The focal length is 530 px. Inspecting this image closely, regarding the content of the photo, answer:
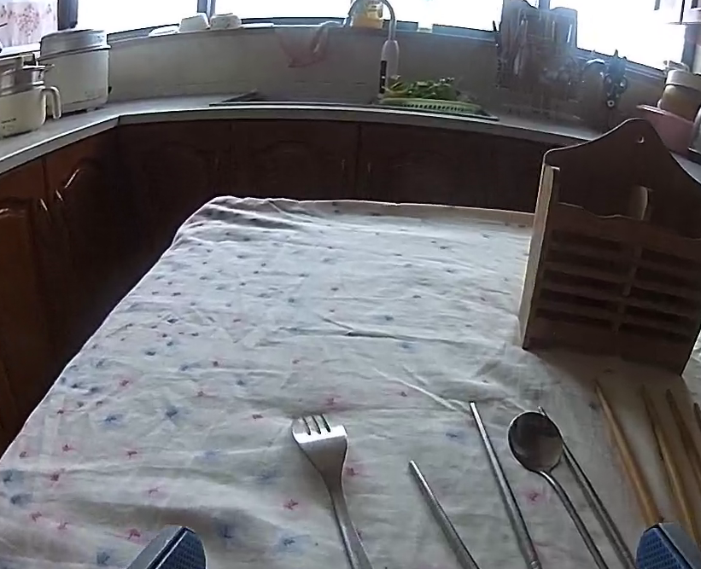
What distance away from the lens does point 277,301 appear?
43.8cm

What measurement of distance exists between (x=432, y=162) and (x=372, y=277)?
96.8 centimetres

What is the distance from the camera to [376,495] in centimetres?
24.9

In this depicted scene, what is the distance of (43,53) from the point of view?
4.853ft

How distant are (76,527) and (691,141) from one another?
5.817ft

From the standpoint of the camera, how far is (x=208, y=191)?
1.47 m

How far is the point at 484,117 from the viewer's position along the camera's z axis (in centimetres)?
136.8

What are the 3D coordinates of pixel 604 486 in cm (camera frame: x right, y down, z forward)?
(14.1, 11.0, 25.3)

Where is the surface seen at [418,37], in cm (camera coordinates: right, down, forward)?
(21.5, -89.3, 173.8)

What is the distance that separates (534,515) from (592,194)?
261mm

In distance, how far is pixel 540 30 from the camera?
1528 mm

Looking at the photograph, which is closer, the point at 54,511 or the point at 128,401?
the point at 54,511

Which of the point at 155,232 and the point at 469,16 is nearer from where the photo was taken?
the point at 155,232

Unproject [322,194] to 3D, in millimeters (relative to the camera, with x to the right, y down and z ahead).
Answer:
(-80, -249, 1452)

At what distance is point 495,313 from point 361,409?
0.18m

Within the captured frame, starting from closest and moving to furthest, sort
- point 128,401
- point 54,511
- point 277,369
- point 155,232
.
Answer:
1. point 54,511
2. point 128,401
3. point 277,369
4. point 155,232

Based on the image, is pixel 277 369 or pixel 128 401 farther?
pixel 277 369

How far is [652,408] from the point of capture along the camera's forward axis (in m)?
0.32

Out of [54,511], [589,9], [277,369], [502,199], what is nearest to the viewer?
[54,511]

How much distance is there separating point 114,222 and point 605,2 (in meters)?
1.96

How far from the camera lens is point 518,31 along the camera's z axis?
60.87 inches

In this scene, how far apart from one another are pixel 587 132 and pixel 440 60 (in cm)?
60.7

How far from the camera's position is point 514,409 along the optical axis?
12.40 inches
